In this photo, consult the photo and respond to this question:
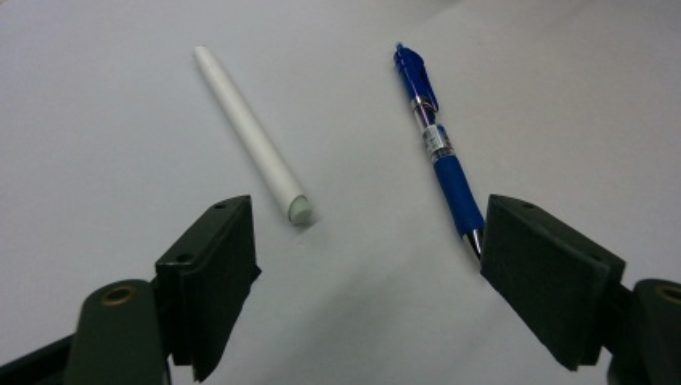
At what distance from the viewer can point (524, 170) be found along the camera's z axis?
170 mm

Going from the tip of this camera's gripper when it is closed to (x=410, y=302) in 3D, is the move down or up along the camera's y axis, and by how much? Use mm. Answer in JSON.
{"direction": "down", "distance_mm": 36}

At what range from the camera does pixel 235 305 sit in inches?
3.33

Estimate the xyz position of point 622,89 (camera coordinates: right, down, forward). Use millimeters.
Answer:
(161, -59, 198)

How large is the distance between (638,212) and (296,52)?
0.21 metres

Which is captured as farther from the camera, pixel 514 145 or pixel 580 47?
pixel 580 47

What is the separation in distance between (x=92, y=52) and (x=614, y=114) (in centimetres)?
33.7

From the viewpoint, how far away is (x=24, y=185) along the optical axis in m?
0.18

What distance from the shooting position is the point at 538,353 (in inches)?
4.95

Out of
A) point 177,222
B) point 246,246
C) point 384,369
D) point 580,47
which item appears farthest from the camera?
point 580,47

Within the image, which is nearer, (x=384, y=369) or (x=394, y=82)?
(x=384, y=369)

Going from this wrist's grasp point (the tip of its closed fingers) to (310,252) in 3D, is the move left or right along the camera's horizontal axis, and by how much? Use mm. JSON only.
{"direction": "left", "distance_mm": 23}

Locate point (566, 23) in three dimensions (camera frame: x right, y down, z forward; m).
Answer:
(0.154, -0.116, 0.236)

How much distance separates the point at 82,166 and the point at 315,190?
5.11 inches

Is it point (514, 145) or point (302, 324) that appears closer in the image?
point (302, 324)

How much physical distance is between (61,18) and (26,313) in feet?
0.82

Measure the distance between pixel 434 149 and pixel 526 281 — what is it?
0.313ft

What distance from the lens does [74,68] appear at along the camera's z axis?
0.24 meters

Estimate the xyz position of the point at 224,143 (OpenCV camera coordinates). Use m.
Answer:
(-0.064, -0.027, 0.191)

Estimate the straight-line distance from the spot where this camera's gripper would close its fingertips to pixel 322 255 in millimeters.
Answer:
46

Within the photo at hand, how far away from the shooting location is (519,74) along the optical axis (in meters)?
0.21

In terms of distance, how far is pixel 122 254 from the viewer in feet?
0.52

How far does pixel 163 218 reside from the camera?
16.6 centimetres

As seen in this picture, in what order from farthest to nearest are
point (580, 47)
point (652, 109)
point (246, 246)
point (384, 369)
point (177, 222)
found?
point (580, 47), point (652, 109), point (177, 222), point (384, 369), point (246, 246)

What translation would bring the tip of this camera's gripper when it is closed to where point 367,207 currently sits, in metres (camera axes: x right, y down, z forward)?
(0.003, 0.000, 0.050)

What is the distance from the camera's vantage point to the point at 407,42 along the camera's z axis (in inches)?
9.16

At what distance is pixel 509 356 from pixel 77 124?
25.3cm
